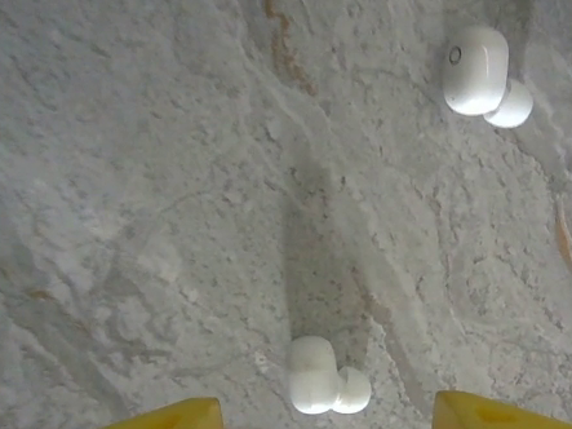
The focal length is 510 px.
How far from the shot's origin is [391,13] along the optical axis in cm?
13.1

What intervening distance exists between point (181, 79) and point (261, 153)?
2.8 cm

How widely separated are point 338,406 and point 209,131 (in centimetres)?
8.4

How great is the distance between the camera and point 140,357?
0.149m

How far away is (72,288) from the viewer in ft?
0.482

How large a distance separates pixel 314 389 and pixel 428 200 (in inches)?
2.36

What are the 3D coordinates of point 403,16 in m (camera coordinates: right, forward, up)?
(0.031, 0.131, 0.052)

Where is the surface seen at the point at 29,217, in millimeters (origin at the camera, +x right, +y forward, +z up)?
(-71, 144, -1)

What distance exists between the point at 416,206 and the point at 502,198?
24 mm

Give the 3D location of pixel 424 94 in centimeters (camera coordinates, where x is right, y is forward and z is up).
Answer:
(3.7, 13.4, 3.2)

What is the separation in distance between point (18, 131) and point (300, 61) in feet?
0.255

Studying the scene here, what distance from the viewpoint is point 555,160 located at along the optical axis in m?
0.135

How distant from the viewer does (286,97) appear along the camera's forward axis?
0.136 metres

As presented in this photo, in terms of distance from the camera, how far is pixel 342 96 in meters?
0.135

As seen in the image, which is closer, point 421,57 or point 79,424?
point 421,57

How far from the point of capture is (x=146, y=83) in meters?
0.137

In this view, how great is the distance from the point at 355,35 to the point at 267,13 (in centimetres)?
2.4

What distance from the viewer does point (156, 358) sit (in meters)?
0.149

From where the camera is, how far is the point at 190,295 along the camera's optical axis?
14.6 centimetres
